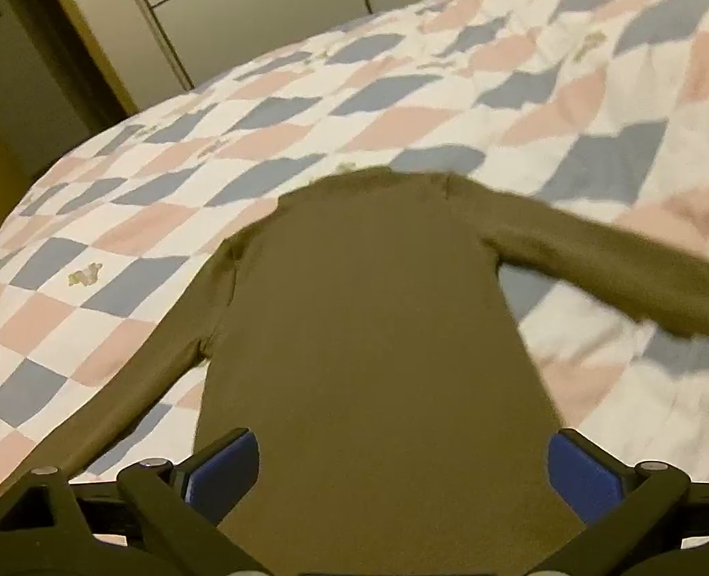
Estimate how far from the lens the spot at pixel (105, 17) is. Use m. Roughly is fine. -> 1.75
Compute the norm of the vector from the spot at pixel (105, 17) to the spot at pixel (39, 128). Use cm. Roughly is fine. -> 95
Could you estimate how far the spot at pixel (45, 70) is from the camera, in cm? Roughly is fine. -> 218
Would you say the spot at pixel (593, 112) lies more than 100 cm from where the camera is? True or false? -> false
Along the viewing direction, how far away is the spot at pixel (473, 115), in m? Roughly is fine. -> 0.59
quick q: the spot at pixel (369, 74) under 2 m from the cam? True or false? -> true
